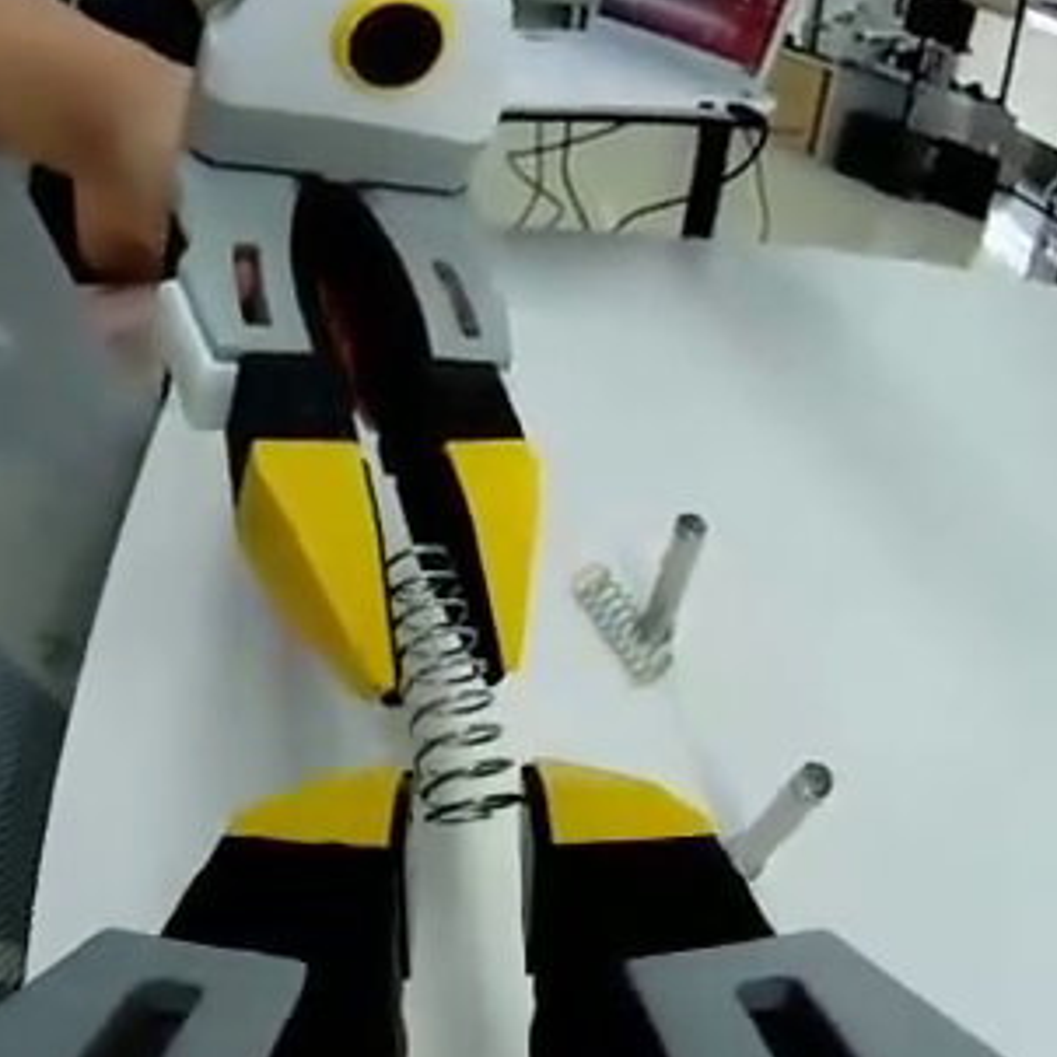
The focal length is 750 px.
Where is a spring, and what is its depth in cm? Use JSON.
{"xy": [463, 789], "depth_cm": 11.2}
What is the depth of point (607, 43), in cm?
64.3
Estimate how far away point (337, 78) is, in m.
0.155
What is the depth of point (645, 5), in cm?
60.8
